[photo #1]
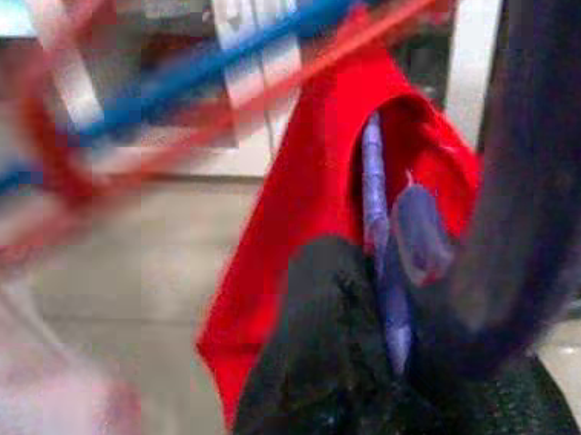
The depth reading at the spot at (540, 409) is 6.0 cm.
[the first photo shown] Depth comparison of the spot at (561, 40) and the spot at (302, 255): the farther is the spot at (302, 255).
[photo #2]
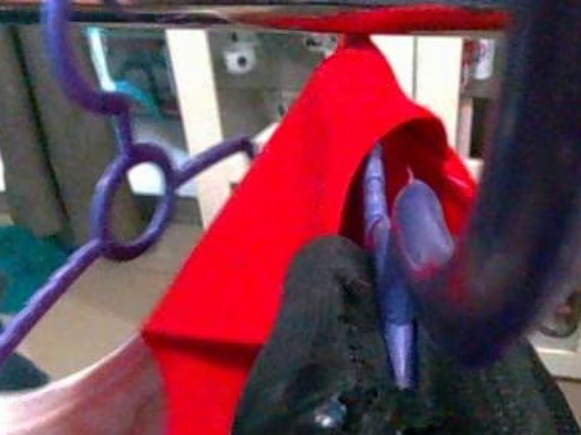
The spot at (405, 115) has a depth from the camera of 13.0 cm.
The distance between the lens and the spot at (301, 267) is 8.1 cm.
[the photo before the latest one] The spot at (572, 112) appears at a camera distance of 4.7 cm.
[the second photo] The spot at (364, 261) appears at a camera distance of 8.2 cm.
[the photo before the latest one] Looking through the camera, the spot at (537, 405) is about 6.1 cm away.
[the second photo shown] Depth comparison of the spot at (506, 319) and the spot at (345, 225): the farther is the spot at (345, 225).
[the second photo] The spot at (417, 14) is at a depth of 13.0 cm.
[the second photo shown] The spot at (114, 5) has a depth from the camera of 15.5 cm.
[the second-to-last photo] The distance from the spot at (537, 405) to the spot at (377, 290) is 2.4 cm.
